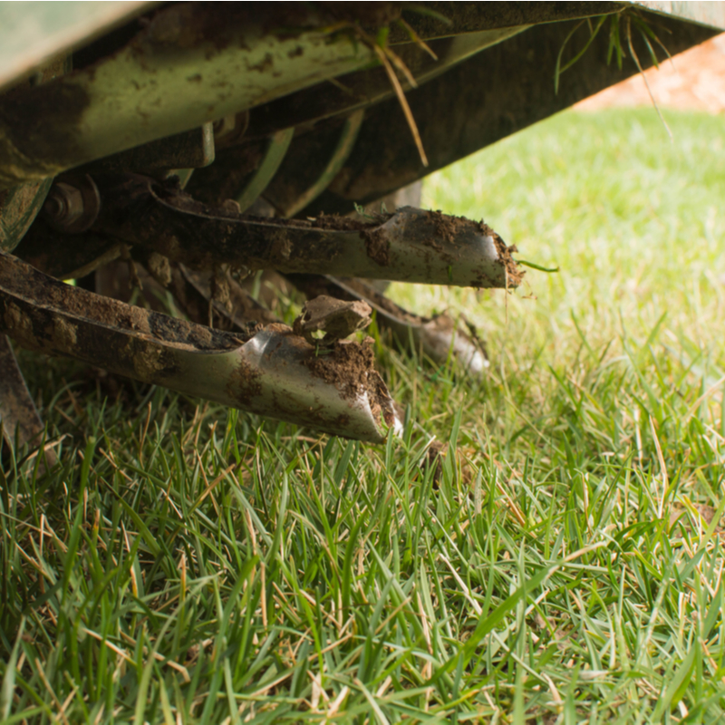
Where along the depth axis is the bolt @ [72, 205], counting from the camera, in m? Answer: 0.399 m
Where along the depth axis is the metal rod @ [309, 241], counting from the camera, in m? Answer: 0.385 m
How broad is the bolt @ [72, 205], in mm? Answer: 23 mm
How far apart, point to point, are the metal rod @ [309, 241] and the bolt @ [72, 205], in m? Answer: 0.091 m
